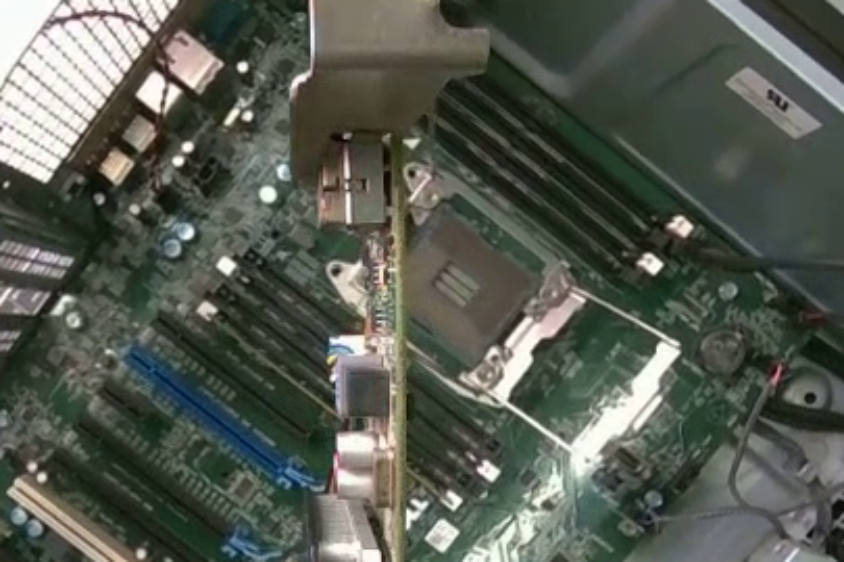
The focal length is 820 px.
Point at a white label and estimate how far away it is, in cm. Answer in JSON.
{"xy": [761, 96], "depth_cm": 26.2}
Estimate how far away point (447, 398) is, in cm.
37.9
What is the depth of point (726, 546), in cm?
39.4
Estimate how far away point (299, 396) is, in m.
0.38
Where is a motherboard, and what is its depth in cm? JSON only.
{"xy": [151, 442], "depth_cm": 38.7}
